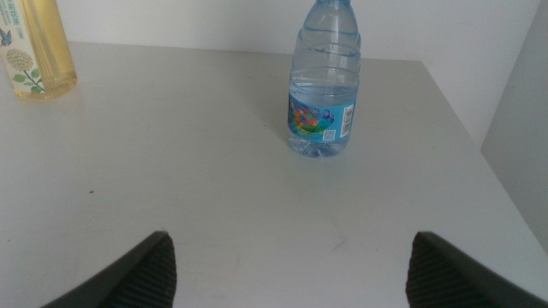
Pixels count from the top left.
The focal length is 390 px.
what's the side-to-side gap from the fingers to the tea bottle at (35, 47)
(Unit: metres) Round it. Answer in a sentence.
Taken left-right from the claw, the tea bottle at (35, 47) is located 0.27m to the left.

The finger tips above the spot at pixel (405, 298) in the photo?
Yes.

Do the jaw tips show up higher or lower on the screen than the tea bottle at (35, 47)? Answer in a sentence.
The jaw tips are lower in the shot.

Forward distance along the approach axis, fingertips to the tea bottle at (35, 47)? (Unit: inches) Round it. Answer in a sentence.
The along-axis distance from the fingertips to the tea bottle at (35, 47) works out to 13in.

